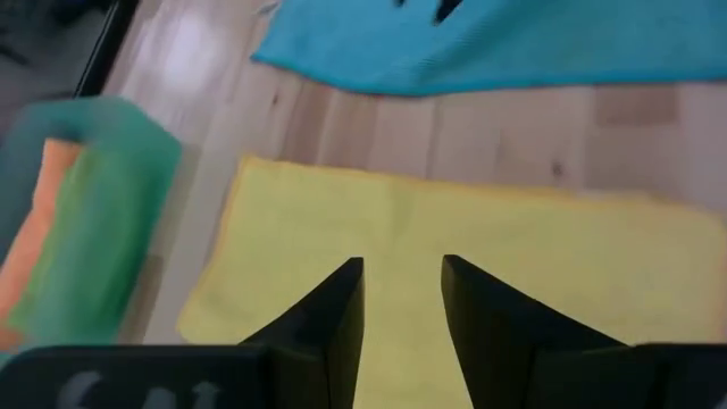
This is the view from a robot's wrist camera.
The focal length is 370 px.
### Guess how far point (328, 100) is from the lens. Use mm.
296 millimetres

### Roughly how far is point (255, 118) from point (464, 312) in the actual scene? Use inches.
11.4 inches

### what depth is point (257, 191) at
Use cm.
29.7 centimetres

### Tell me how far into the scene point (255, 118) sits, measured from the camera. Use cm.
32.7 centimetres

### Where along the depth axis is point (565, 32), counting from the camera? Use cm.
22.8 centimetres

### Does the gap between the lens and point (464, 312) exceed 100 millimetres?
no

